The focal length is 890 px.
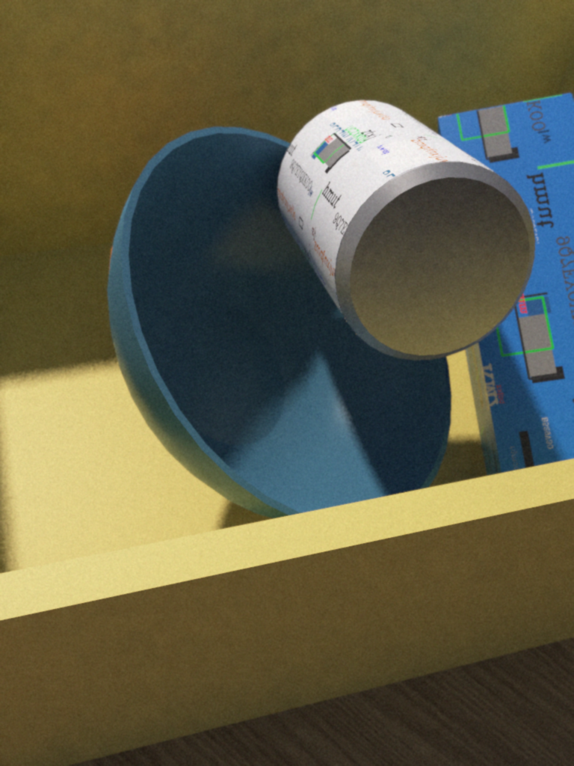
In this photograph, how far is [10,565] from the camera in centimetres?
41.2

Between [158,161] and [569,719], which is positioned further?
[569,719]

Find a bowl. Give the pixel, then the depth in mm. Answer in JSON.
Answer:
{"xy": [258, 342], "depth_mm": 419}

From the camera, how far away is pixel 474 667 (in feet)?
1.347

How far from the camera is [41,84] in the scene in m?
0.434

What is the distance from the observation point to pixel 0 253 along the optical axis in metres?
0.517

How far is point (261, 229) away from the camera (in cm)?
41.8

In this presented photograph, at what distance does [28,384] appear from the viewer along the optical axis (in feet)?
1.542

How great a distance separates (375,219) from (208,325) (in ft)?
0.419

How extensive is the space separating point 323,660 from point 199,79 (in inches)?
11.49

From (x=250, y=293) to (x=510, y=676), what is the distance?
215 millimetres

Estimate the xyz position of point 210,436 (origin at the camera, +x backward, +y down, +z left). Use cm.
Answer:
(-37.9, 2.3, 3.3)

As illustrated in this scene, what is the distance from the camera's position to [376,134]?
335mm

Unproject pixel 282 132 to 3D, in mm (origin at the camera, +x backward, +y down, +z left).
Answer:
(-499, -141, 3)

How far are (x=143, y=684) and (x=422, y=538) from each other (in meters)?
0.115

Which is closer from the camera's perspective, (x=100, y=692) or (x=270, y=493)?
(x=100, y=692)

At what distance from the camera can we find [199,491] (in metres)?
0.445

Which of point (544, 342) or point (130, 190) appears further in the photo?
point (130, 190)
